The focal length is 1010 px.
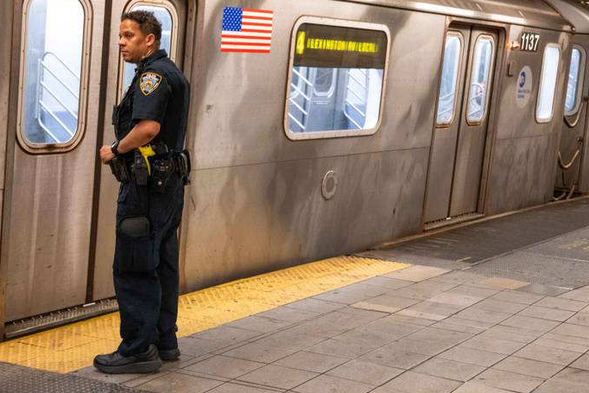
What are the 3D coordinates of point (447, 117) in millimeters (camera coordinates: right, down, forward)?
(1522, -780, 9968)

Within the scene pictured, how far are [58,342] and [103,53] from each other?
65.0 inches

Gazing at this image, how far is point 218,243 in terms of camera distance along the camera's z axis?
704 cm

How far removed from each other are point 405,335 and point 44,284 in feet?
6.96

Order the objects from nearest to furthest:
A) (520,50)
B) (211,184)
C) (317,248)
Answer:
(211,184)
(317,248)
(520,50)

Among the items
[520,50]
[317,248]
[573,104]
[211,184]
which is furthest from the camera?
[573,104]

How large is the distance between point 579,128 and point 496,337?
25.4 feet

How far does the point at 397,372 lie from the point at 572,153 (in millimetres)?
8630

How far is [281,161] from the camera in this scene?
7.52 m

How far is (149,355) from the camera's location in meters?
5.20

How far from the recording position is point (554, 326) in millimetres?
6410

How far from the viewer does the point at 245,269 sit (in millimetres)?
7358

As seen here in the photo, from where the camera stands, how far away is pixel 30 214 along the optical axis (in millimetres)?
5598

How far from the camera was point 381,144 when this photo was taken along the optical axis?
28.7 feet

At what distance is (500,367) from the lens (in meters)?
5.46

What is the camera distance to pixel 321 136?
7901mm

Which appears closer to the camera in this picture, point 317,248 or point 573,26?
point 317,248

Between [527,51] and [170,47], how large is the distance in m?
5.83

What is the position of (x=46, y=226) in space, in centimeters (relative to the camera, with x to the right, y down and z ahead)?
(-139, 17, 571)

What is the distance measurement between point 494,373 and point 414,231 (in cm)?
430

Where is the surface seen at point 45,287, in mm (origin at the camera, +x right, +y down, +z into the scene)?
(-1409, 513, 5787)

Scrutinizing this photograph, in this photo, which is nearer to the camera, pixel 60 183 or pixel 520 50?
pixel 60 183

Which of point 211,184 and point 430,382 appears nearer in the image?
point 430,382
